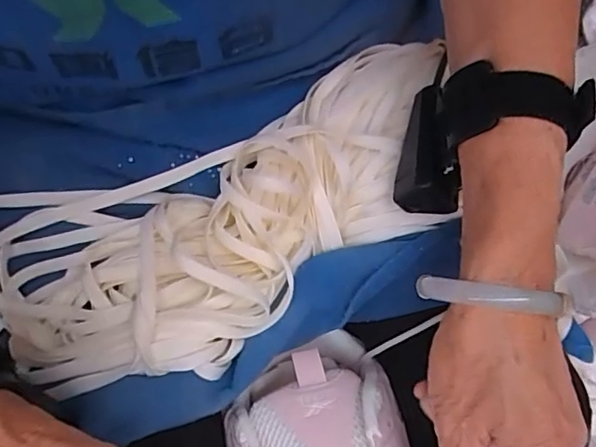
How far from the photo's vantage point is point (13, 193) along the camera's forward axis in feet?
1.082

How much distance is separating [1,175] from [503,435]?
0.300 m

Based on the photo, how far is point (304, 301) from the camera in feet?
1.116

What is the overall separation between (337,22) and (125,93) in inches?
5.14

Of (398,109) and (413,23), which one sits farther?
(413,23)

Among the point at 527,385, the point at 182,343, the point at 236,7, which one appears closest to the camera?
the point at 527,385

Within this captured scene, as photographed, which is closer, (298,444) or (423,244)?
(298,444)

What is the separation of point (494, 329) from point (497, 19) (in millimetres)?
141

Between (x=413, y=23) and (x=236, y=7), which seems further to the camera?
(x=413, y=23)

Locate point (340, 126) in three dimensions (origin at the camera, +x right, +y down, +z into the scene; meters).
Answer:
(0.026, -0.059, 0.334)

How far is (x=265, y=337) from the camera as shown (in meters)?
0.321

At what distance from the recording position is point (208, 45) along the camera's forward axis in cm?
28.2

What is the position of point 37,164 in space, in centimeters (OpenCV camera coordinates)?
(-15.2, -3.4, 33.0)

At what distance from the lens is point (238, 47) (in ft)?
0.950

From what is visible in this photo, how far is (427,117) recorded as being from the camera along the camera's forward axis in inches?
12.08

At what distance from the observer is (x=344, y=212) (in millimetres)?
336

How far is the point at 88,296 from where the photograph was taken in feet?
0.997

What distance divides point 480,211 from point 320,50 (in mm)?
157

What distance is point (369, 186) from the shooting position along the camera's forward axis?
33.0 cm

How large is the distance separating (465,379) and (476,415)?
0.015 meters

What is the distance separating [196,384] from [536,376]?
17.4 centimetres

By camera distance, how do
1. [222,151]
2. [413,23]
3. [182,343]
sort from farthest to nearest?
[413,23] → [222,151] → [182,343]

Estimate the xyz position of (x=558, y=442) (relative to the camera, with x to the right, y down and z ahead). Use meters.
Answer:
(0.103, 0.086, 0.213)
